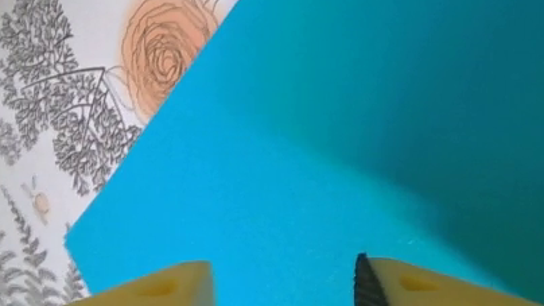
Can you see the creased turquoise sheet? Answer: yes
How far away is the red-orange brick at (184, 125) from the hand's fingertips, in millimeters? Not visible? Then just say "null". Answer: null
